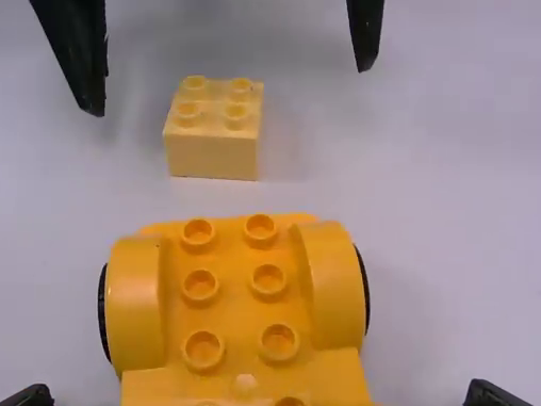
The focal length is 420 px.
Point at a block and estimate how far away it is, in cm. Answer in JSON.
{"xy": [211, 130], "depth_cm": 14.0}
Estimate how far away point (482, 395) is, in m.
0.087
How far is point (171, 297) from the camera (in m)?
0.098
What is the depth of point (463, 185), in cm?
15.1
